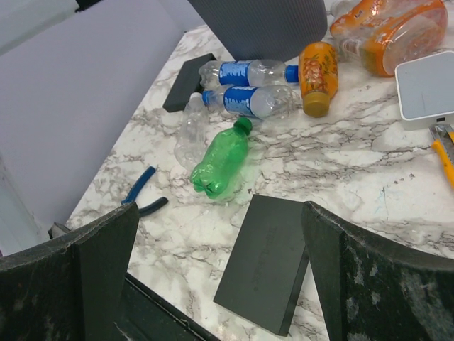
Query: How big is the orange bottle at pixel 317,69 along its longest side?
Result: 12.3 cm
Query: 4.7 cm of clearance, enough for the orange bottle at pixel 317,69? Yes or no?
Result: no
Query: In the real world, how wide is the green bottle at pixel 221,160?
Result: 6.2 cm
